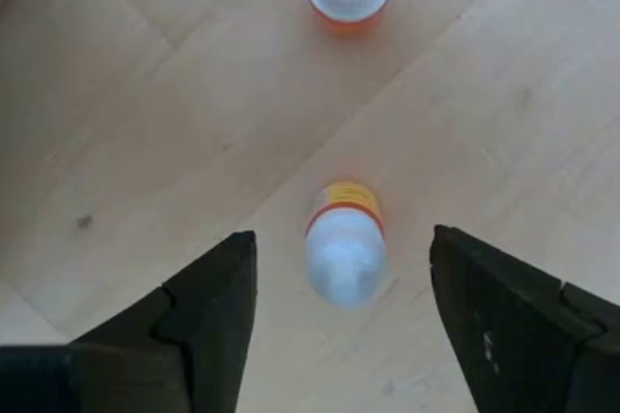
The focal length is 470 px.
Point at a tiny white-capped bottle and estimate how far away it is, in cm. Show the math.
Location: (345, 249)
Edges: (306, 247), (383, 241)
Apparent span = sqrt((383 - 306)**2 + (247 - 241)**2) = 77 px
Actual span ~ 1.7 cm
Distance = focal length * actual span / apparent span = 470 * 1.7 / 77 = 10.4 cm
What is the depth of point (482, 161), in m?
0.13
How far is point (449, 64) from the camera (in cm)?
12.2
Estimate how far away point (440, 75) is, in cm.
12.3
